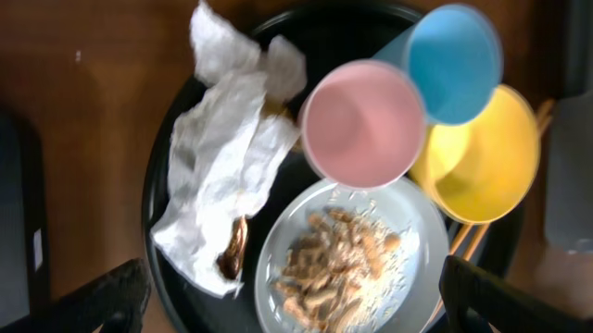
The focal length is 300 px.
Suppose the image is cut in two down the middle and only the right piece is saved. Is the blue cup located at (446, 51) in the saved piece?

yes

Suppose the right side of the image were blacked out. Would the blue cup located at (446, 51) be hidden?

yes

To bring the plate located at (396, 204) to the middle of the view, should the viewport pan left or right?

right

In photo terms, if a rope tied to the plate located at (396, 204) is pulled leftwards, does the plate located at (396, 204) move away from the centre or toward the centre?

toward the centre

